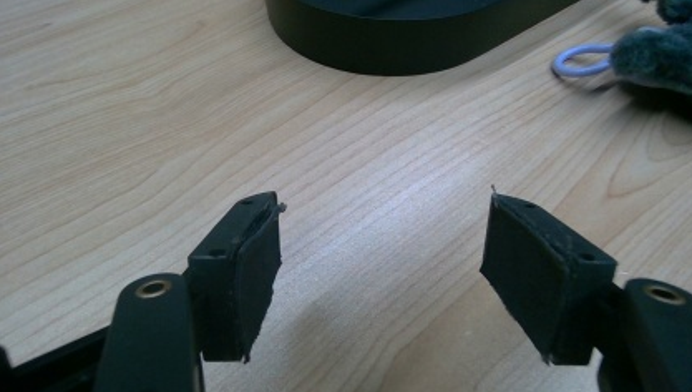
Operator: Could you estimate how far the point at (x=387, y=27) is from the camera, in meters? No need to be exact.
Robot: 0.17
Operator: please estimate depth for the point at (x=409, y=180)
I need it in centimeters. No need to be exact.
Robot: 15
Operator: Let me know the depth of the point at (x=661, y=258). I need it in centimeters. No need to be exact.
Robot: 13
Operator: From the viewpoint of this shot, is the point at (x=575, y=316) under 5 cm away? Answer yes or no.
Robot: No
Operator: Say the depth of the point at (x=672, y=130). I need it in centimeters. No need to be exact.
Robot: 16
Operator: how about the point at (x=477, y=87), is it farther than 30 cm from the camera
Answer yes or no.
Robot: No
